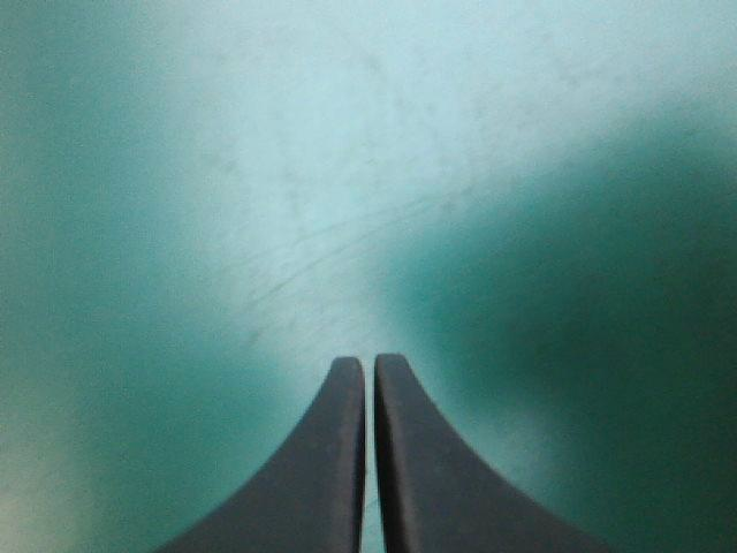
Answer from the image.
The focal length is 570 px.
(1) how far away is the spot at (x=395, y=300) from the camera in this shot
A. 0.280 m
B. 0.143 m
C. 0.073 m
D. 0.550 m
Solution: A.
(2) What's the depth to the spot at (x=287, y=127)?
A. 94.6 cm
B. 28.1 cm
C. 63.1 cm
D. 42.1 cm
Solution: B.
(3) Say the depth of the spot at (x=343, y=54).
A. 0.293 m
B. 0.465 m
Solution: A.
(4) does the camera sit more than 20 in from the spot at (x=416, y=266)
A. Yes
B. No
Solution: B.
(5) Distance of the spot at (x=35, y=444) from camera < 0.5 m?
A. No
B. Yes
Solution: B.
